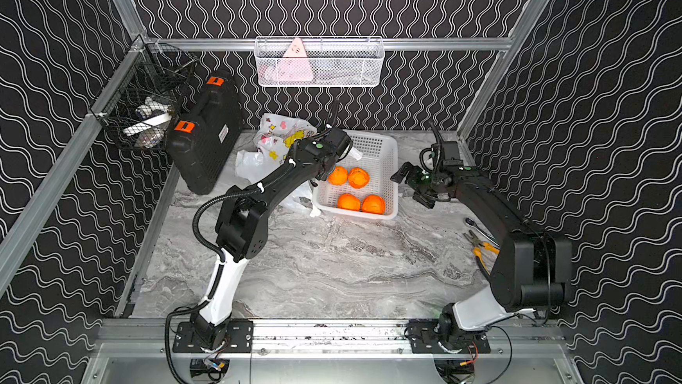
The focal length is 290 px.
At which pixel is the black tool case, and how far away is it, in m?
(201, 144), 0.898 m
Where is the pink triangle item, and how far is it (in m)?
(295, 65), 0.880 m
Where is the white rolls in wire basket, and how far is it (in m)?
(154, 116), 0.768 m
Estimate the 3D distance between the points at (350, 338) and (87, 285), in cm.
68.0
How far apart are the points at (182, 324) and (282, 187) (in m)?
0.509
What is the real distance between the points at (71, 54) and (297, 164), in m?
0.573
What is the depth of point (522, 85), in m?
0.916
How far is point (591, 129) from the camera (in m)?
1.090
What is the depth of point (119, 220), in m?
0.853
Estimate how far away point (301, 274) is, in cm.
86.7
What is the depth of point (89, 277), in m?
0.732
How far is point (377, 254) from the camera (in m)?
0.904
